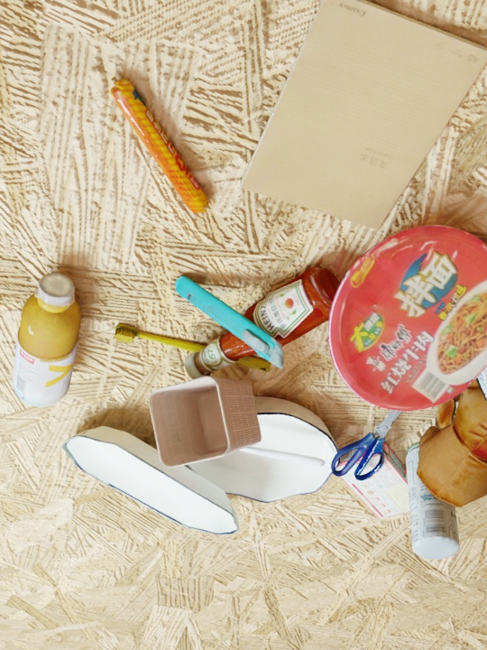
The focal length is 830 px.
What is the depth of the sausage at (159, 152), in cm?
76.5
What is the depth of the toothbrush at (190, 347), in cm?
97.6
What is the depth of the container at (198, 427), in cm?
96.1
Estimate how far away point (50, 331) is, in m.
0.904
